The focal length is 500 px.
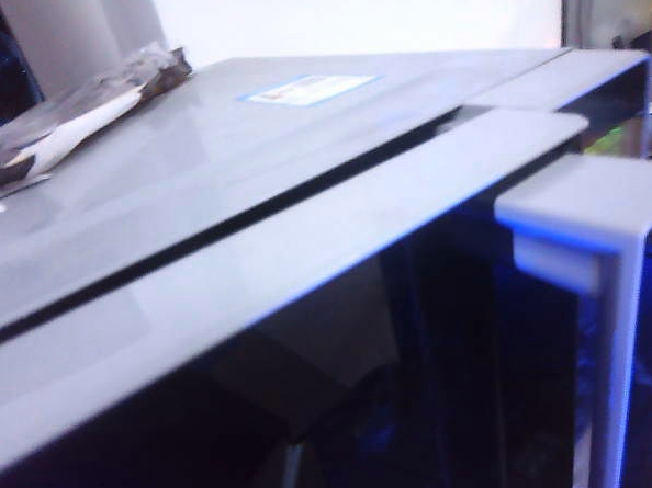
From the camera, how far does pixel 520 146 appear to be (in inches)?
4.87

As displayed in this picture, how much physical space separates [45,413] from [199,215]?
0.060 metres

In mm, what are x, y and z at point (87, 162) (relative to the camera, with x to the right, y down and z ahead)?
(-89, -30, 191)

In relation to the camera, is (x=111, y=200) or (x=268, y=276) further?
(x=111, y=200)

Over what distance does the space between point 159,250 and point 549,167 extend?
97mm

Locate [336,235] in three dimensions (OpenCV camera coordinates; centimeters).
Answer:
(0.2, -0.2, 10.2)

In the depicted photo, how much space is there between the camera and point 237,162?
155 mm

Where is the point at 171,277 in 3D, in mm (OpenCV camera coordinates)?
(-31, 7, 100)

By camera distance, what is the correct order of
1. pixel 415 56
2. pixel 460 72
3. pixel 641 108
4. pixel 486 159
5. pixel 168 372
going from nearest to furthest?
pixel 168 372, pixel 486 159, pixel 641 108, pixel 460 72, pixel 415 56

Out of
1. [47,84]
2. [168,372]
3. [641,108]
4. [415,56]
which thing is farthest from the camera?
[47,84]

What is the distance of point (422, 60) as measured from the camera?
0.236m

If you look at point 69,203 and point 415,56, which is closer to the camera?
point 69,203

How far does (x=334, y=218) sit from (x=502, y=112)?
0.071 meters

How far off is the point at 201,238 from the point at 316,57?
0.231 meters

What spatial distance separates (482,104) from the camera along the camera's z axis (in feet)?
0.519

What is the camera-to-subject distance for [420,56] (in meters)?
0.244

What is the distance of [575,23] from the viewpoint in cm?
73.5

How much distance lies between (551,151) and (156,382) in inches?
4.17

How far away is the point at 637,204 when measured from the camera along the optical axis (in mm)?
103

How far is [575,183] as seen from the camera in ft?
0.380

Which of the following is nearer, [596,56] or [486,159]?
[486,159]

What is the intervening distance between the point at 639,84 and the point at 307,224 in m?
0.131

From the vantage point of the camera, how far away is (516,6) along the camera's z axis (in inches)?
26.32
